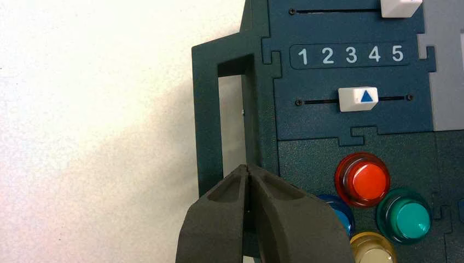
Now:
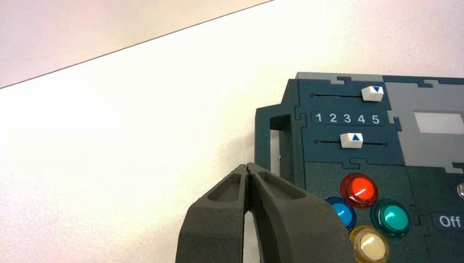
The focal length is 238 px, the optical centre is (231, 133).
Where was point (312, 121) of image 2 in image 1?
[291, 65]
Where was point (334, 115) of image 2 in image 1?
[329, 51]
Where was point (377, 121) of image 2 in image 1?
[399, 56]
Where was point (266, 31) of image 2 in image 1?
out of view
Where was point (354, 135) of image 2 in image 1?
[365, 92]
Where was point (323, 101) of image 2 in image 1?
[312, 24]
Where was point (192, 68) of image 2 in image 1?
out of view
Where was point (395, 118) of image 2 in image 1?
[429, 48]
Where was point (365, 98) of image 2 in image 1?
[386, 13]
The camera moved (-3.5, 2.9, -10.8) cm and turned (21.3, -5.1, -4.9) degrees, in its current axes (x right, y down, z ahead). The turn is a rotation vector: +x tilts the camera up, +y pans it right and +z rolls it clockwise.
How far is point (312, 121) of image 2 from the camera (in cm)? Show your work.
In image 1: (291, 65)
Lens distortion: small
With the camera's turn undone = (291, 65) rotated by (-21.3, 5.1, 4.9) degrees = (314, 161)
Disparity in y = 161 - 121 = 40 px
Pixels from centre = 161 - 133 = 28 px
Depth = (focal length · move down - pixels from centre · move ahead) / disparity = (238 · 2.9 - 28 · (-10.8)) / 40 = (690.2 - (-302.4)) / 40 = 992.6 / 40 = 24.8 cm
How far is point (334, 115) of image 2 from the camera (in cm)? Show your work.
In image 1: (329, 51)
Lens distortion: small
With the camera's turn undone = (329, 51) rotated by (-21.3, 5.1, 4.9) degrees = (352, 150)
Disparity in y = 150 - 115 = 35 px
Pixels from centre = 150 - 133 = 17 px
Depth = (focal length · move down - pixels from centre · move ahead) / disparity = (238 · 2.9 - 17 · (-10.8)) / 35 = (690.2 - (-183.6)) / 35 = 873.8 / 35 = 25.0 cm
